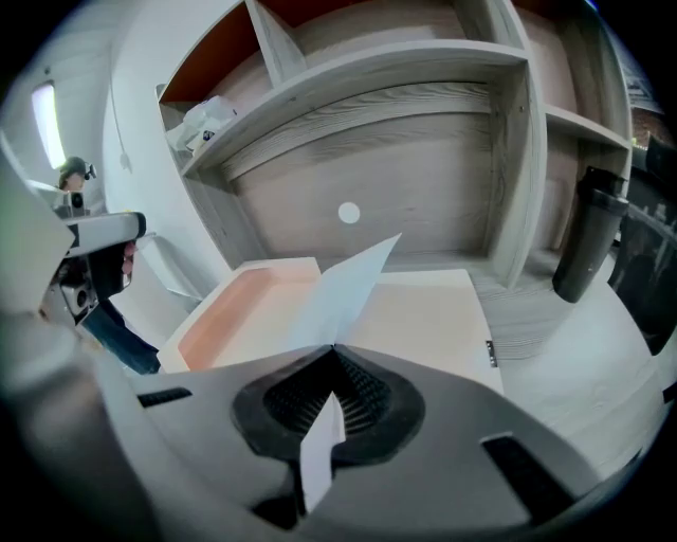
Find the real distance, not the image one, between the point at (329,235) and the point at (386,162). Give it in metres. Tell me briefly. From the point at (329,235) to the point at (386,162) it is 0.210 m.
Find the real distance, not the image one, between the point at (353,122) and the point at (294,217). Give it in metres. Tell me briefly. From the point at (353,122) to the point at (294,217) it is 0.253 m.
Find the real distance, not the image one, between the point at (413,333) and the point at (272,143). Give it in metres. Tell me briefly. From the point at (413,333) to the point at (272,143) it is 0.439 m.
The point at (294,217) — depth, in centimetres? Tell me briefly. In camera coordinates, the point at (294,217) has a depth of 39.2 cm.
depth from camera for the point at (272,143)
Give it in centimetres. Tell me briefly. Relative to the camera, the point at (272,143) sits at a depth of 27.5 cm.
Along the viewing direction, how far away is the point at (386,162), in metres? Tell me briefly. From the lens, the point at (386,162) is about 0.259 m away.
